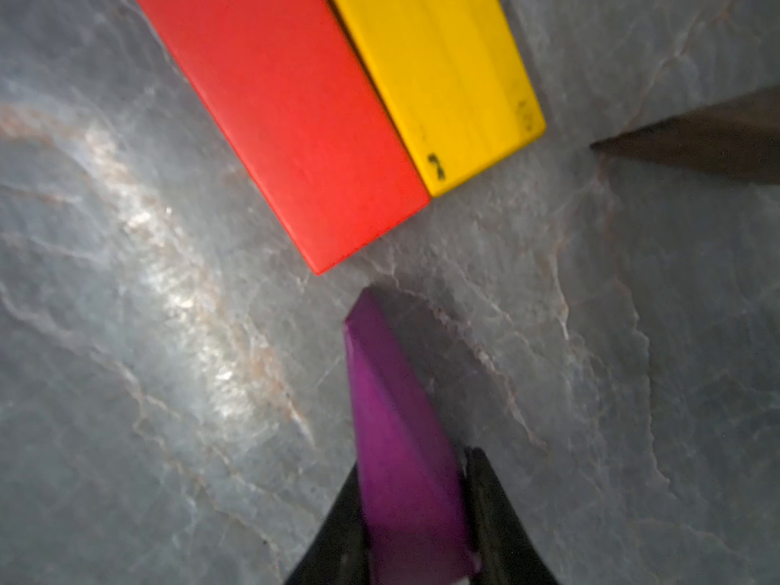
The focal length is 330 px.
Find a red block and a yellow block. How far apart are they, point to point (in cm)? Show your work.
Red block: pixel (263, 55), depth: about 6.2 cm
Yellow block: pixel (442, 59), depth: about 6.7 cm
Difference across the image: about 3.4 cm
Depth difference = 6.7 - 6.2 = 0.5 cm
Distance = sqrt(difference across the image^2 + depth difference^2) = sqrt(3.4^2 + 0.5^2) = 3.4 cm
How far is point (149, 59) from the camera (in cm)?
7.3
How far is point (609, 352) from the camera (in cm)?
9.9
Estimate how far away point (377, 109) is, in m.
0.066
